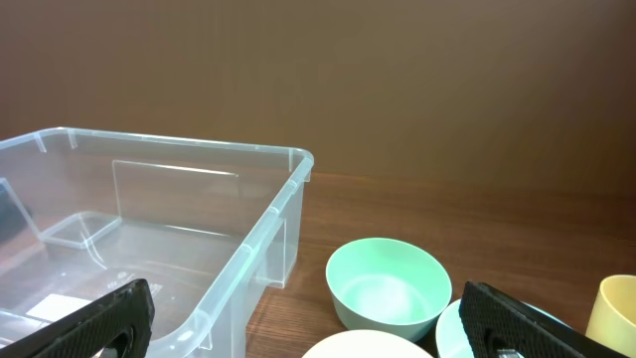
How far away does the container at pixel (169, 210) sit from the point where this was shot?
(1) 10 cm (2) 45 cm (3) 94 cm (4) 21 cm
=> 2
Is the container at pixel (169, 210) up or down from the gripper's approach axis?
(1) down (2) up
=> 1
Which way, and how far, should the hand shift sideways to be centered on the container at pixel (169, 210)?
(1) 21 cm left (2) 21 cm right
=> 1
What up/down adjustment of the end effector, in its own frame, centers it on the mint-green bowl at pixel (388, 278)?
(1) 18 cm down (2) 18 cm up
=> 1
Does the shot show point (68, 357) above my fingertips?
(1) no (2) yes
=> 1
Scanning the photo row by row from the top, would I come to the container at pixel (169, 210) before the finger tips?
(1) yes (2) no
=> 1
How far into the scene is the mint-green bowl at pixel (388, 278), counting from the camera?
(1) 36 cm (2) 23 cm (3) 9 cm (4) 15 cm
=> 1
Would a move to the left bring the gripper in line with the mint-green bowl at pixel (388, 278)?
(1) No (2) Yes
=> 1
